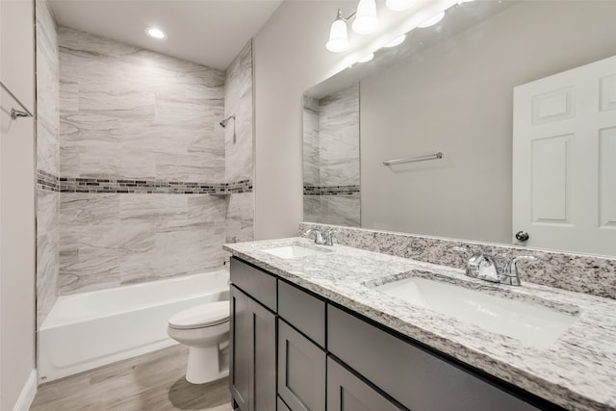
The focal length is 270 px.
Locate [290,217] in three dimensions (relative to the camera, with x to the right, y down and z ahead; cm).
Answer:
(-14, 9, 208)

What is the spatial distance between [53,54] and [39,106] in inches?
27.4

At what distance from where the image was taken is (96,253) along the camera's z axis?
254 cm

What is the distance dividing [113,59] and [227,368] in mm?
2940

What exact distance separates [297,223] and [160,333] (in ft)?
4.84

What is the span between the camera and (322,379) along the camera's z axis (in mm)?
812

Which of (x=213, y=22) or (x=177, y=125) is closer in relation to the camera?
(x=213, y=22)

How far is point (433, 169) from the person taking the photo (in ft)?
3.86

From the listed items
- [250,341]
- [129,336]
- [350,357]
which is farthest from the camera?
[129,336]

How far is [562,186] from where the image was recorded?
2.65 feet

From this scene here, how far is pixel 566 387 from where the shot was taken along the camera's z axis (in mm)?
365

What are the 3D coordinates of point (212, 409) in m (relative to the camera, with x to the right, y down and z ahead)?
(-0.55, 1.17, 1.55)

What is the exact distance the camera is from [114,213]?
2.62m

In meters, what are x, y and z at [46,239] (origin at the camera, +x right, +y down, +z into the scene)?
(-1.92, 0.25, 1.97)

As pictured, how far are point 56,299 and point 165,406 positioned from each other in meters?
1.51

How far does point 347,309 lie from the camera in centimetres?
76

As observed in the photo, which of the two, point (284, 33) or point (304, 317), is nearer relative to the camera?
point (304, 317)

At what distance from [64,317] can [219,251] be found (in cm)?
146

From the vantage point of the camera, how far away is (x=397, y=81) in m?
1.32

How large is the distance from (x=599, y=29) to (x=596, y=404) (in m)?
0.97

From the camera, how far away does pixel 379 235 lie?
1359 mm

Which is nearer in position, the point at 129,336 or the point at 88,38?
the point at 129,336

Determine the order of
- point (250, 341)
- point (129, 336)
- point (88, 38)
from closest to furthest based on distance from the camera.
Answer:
point (250, 341) → point (129, 336) → point (88, 38)
